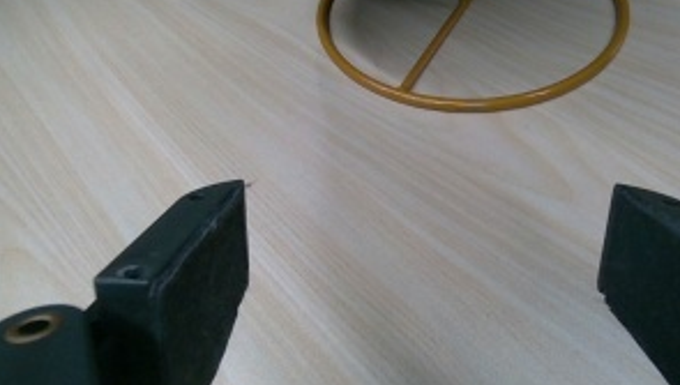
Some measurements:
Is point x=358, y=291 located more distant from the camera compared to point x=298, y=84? No.
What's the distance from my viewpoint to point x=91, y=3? ~0.315 metres.
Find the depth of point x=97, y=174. ~0.227 metres.
